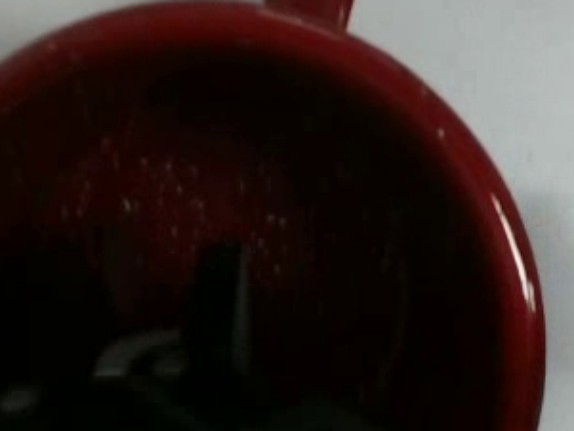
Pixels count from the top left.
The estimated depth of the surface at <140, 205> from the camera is 9 inches.
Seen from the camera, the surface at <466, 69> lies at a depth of 9 inches.
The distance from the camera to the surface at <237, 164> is 9 inches.
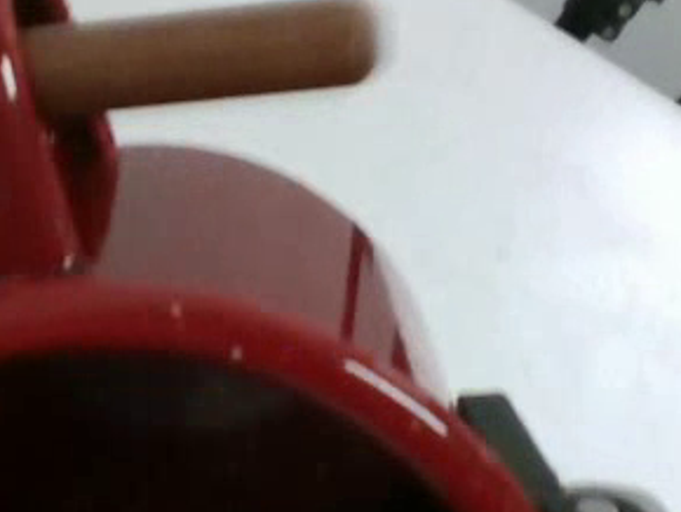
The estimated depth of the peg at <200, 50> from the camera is 5 inches.
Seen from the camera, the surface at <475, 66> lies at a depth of 24 inches.
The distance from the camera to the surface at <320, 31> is 5 inches.
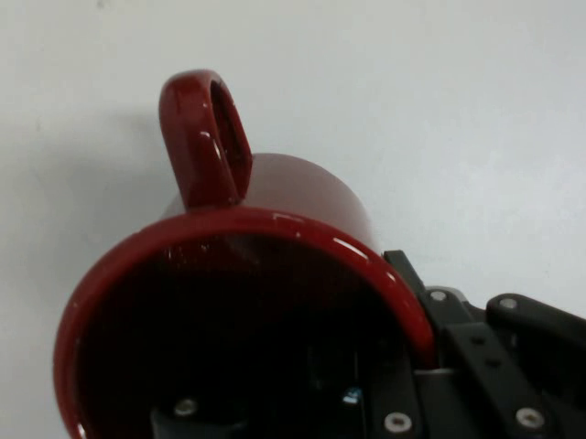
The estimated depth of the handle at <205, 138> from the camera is 5 inches.
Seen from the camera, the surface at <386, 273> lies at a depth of 5 inches.
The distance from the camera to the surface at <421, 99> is 10 inches.
